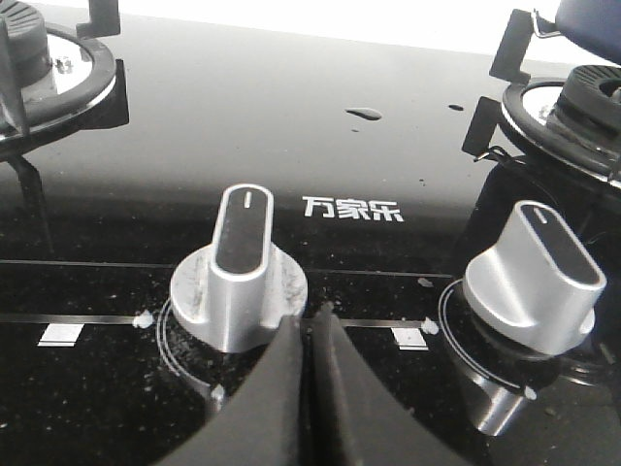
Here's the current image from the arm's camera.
Work out how far left or right the silver knob at (235, 267) is from the claw. Roughly is fine.
2 centimeters left
